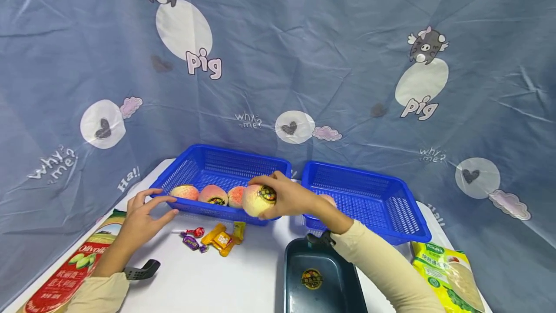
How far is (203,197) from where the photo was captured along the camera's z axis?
1.830 ft

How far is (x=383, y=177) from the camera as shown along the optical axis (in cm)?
70.9

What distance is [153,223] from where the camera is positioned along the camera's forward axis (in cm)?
43.4

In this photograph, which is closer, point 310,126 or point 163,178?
point 163,178

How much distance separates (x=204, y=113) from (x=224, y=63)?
0.607ft

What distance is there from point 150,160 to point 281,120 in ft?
1.570

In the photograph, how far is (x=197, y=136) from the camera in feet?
2.314

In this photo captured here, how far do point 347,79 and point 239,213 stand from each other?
0.472 metres

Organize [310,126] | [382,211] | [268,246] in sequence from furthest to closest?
[382,211] > [310,126] > [268,246]

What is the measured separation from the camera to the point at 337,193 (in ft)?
2.462

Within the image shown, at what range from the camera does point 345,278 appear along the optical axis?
0.502 m

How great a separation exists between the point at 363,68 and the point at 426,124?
0.290 metres

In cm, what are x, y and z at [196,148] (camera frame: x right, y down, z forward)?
(-28.7, -3.0, 68.4)

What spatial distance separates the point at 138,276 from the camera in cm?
39.8

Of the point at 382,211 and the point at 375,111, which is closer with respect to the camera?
the point at 375,111

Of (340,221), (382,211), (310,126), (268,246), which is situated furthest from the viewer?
(382,211)

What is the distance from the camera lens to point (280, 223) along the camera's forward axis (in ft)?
2.015

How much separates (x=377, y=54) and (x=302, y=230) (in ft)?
1.826

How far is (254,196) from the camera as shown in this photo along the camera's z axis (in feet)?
1.397

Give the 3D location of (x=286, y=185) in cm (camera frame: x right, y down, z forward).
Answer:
(0.6, 6.6, 41.5)

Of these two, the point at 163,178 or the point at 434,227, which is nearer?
the point at 163,178

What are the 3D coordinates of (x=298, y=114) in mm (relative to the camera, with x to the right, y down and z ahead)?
(45, -138, 621)

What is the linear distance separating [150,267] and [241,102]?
0.484 m
